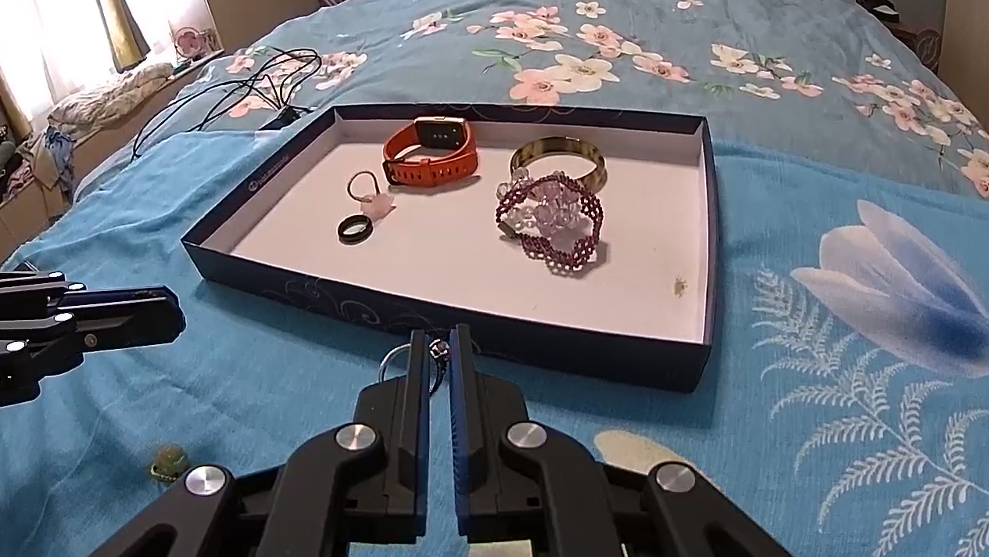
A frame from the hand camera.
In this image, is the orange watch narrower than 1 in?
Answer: no
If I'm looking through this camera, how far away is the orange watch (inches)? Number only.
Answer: 13.9
